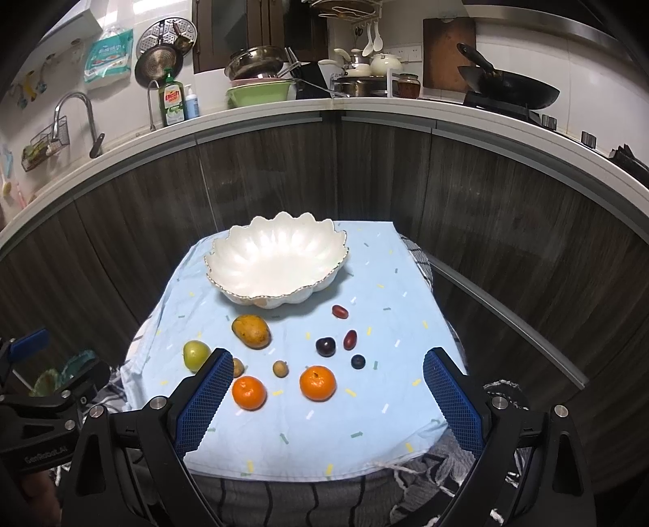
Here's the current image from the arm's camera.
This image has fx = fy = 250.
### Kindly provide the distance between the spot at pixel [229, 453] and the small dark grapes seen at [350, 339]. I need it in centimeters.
approx. 23.6 centimeters

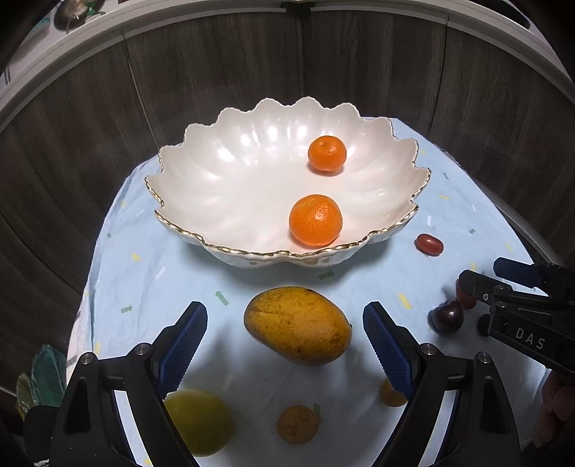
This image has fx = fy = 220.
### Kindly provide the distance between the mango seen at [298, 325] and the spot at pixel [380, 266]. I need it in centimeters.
approx. 10.0 centimeters

